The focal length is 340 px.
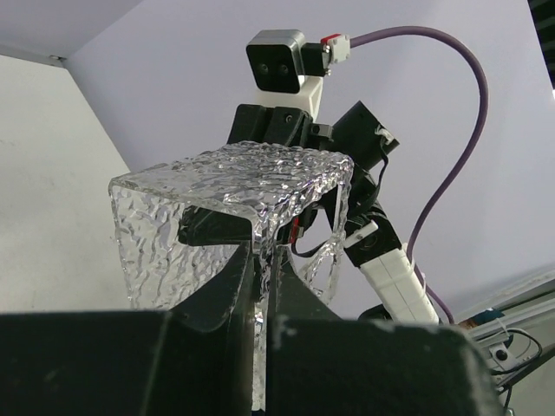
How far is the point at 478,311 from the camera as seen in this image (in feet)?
2.821

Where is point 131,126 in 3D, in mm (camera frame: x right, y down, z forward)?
(-347, -204, 817)

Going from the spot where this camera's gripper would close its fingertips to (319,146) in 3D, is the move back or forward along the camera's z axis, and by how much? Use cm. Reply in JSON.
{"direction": "forward", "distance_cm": 11.5}

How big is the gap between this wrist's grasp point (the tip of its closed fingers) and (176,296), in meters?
0.056

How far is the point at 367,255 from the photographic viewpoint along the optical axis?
14.87 inches

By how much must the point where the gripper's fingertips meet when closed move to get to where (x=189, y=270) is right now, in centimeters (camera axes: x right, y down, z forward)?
(-3.8, 1.2, 1.9)

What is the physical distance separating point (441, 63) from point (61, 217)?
31.08 inches

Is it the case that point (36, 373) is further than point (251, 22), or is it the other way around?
point (251, 22)

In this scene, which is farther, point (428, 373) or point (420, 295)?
point (420, 295)

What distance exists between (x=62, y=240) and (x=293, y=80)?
0.476 meters

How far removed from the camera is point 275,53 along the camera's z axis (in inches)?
9.89

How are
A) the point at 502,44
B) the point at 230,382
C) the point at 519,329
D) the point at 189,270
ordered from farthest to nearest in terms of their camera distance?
the point at 519,329 > the point at 502,44 > the point at 189,270 > the point at 230,382

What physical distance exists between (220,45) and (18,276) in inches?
23.04

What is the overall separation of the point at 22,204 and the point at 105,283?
176 millimetres

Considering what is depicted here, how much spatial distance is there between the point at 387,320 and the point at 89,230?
52.1 centimetres

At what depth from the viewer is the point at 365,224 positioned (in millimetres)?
347

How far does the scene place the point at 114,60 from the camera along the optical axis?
2.569ft

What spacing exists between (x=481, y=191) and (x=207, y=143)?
0.645 meters

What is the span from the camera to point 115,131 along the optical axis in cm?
82.4

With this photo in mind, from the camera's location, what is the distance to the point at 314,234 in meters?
0.842

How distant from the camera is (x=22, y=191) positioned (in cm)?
51.7

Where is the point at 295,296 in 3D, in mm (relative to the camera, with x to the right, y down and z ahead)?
(5, 21, 86)

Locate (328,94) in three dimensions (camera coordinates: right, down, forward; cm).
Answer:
(11.6, -26.0, 75.1)

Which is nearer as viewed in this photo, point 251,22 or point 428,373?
point 428,373

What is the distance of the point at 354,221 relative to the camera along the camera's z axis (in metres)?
0.344

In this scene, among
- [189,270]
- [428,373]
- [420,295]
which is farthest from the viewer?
[420,295]

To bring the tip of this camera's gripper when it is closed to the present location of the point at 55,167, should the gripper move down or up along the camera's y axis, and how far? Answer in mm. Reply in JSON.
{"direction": "up", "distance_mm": 95}
